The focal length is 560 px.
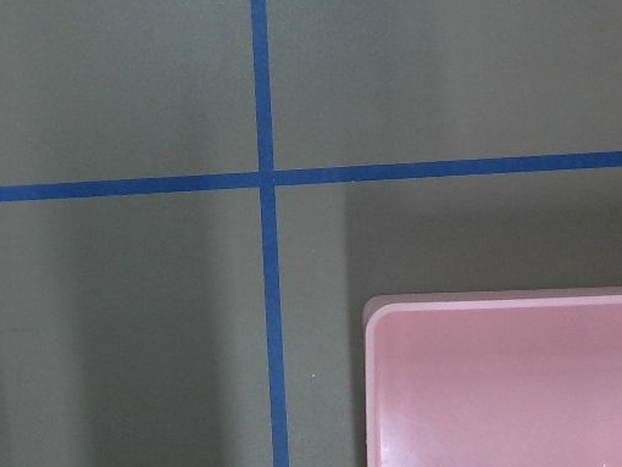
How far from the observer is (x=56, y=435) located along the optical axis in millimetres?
369

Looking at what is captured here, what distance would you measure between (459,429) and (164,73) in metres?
0.300

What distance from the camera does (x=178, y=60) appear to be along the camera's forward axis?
0.366 m

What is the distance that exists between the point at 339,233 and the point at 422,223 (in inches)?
2.14

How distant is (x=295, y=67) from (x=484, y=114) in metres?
0.127

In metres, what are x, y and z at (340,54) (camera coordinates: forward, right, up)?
(0.367, 0.020, 0.118)

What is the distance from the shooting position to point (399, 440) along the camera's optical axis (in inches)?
14.46

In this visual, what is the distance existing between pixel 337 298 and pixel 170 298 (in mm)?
109

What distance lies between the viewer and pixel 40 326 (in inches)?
14.47

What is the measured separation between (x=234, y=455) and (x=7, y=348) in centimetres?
16.5

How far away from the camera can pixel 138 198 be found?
36.7 centimetres

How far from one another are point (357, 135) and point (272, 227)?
8.2cm

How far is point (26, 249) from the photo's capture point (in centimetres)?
36.7

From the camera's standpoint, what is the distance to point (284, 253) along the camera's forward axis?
36.8 cm

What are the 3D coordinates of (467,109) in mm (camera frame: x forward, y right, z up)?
(369, 102, 81)

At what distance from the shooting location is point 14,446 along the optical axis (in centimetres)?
36.9

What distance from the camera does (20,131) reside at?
0.365 m

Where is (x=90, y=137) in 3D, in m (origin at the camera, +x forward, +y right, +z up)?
(0.366, -0.145, 0.063)
